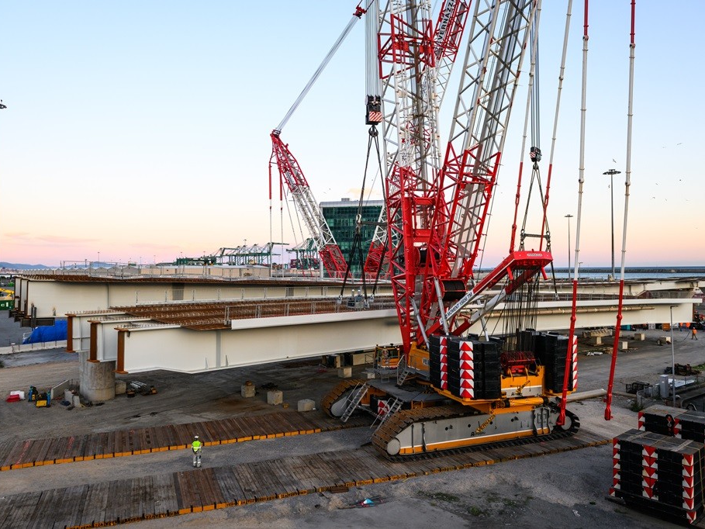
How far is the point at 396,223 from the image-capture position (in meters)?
32.8

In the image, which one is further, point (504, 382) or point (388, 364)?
point (388, 364)

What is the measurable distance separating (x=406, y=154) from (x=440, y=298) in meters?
23.3

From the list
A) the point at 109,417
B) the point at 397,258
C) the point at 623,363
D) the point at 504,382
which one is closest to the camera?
the point at 504,382

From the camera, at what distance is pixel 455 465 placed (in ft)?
62.3

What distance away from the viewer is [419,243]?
27.1m

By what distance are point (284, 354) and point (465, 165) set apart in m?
13.3

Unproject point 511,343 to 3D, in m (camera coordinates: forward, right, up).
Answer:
(22.11, 6.98, -3.45)

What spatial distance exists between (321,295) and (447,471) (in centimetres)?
2384

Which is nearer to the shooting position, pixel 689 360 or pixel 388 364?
pixel 388 364

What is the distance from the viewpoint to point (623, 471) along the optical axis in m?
15.7

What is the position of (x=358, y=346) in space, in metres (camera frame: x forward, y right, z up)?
(28.91, 0.36, -4.70)

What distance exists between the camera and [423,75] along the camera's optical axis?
3520 cm

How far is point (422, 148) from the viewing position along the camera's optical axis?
1138 inches

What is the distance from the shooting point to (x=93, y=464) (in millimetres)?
18854

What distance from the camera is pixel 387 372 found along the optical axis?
25.1 m

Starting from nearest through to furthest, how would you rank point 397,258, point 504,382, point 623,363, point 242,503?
point 242,503 → point 504,382 → point 397,258 → point 623,363

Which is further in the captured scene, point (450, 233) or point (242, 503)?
point (450, 233)

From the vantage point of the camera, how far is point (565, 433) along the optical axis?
22.6 meters

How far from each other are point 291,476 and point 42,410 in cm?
1675

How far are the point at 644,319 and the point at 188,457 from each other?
41169 millimetres

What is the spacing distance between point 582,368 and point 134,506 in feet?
113

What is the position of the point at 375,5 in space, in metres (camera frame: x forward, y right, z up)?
(31.02, 1.44, 15.97)
